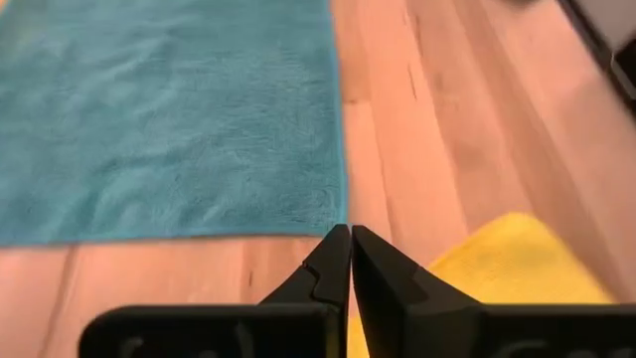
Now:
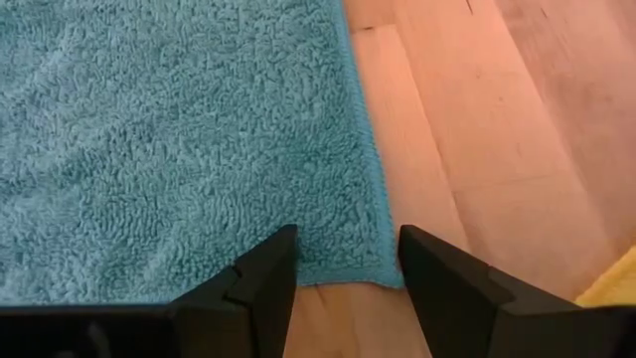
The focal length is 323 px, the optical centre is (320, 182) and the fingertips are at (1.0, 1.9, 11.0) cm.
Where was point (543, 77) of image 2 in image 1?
[450, 142]
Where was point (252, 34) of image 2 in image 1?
[284, 96]
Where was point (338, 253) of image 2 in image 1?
[315, 219]
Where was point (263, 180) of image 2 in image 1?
[280, 176]
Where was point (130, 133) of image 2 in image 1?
[206, 140]
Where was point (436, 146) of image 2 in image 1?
[381, 171]
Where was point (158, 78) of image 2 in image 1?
[226, 112]
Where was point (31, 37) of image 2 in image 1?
[155, 79]
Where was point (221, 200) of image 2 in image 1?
[254, 183]
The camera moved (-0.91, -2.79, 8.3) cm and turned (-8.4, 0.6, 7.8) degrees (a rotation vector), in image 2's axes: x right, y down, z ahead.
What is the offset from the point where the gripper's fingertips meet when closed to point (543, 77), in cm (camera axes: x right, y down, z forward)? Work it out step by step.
Match in image 1: (450, 142)
Lens distortion: small
With the camera's turn undone = (450, 142) rotated by (8.4, -0.6, -7.8) degrees = (440, 75)
Disparity in x = 440 - 543 = -103 px
Pixels from centre = 440 - 320 = 120 px
Depth = (focal length * move right - pixels from centre * move ahead) / disparity = (323 * (-0.91) - 120 * 8.3) / (-103) = (-293.93 - 996) / (-103) = -1289.93 / (-103) = 12.5 cm
Right of the camera = (x - centre x) * depth / focal length = (543 - 320) * 12.5 / 323 = 8.6 cm
Down from the camera = (y - centre y) * depth / focal length = (77 - 182) * 12.5 / 323 = -4.1 cm
Offset = (right, down, depth) - fingertips = (8.6, -4.1, 12.5) - (1.0, 1.9, 11.0) = (7.6, -6.0, 1.5) cm
Is that point where the fingertips would close? no
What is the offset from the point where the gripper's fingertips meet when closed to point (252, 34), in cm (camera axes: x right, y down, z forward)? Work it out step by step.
Match in image 1: (284, 96)
Lens distortion: small, but the point shifts too little to triangulate reliably
Depth ≈ 13.5 cm
Right of the camera = (x - centre x) * depth / focal length = (252 - 320) * 13.5 / 323 = -2.8 cm
Down from the camera = (y - centre y) * depth / focal length = (34 - 182) * 13.5 / 323 = -6.2 cm
Offset = (right, down, depth) - fingertips = (-2.8, -6.2, 13.5) - (1.0, 1.9, 11.0) = (-3.8, -8.1, 2.5) cm
Is that point where the fingertips would close? no
